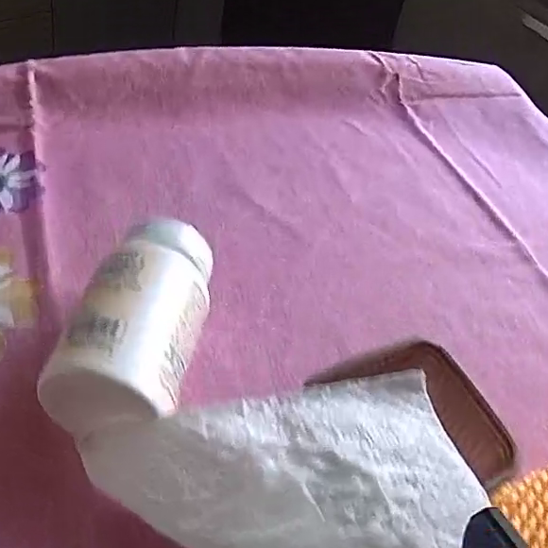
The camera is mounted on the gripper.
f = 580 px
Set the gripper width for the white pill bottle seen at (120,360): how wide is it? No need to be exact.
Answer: It's about 4 cm across.
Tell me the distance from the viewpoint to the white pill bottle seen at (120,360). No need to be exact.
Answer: 18 cm, roughly.
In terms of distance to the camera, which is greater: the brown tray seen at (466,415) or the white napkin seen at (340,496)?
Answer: The farther one is the brown tray.
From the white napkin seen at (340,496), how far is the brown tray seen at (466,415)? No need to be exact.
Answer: My estimate is 7 cm.
